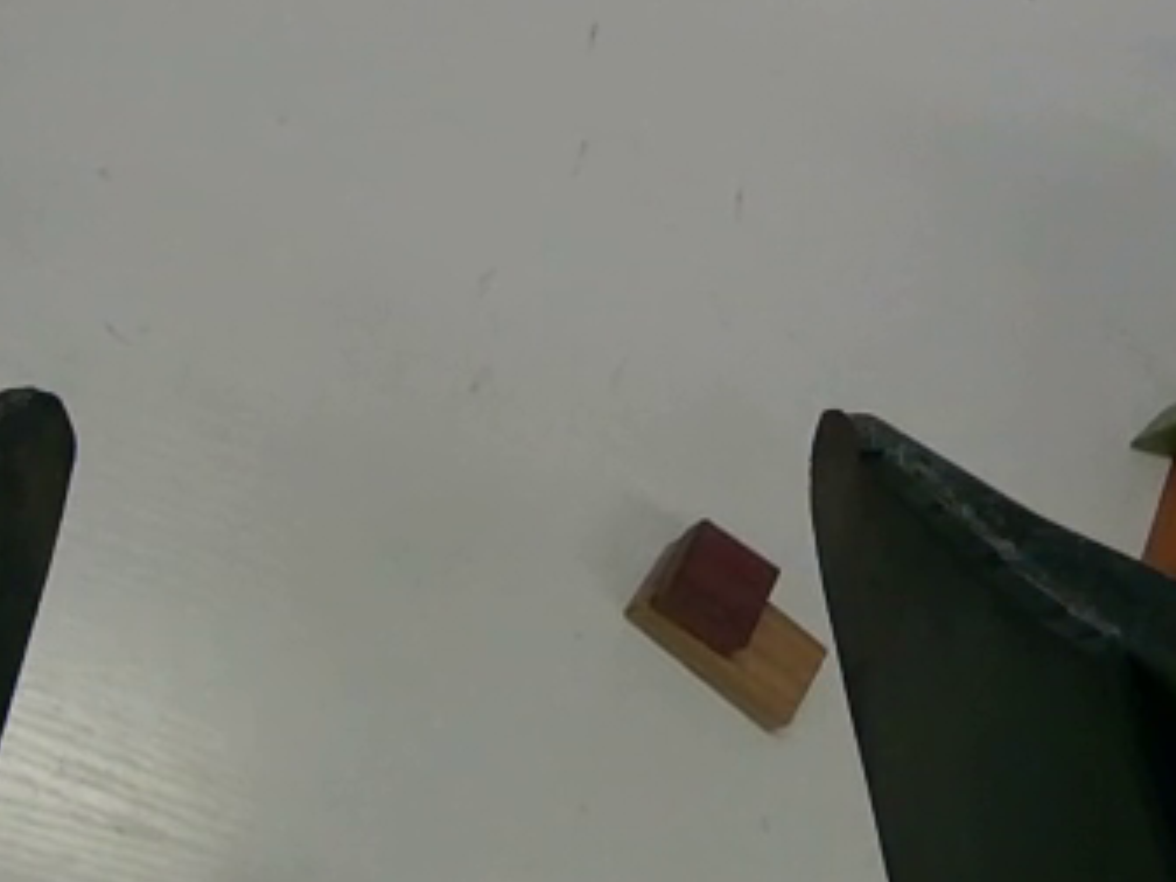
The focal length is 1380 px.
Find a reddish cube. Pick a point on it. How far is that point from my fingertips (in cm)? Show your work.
Where the fingertips would meet: at (430, 433), depth ~ 14.9 cm
Reddish cube: at (715, 589), depth ~ 41.6 cm
Forward = object depth - fingertip depth = 41.6 - 14.9 = 26.7 cm
Right of the fingertips ~ 7.5 cm
Down from the fingertips ~ 7.7 cm
Total distance = sqrt(forward**2 + right**2 + down**2) = sqrt(26.7**2 + 7.5**2 + 7.7**2) = 28.8 cm
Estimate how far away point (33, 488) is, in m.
0.142
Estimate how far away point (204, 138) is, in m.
0.462
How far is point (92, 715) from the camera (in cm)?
37.6
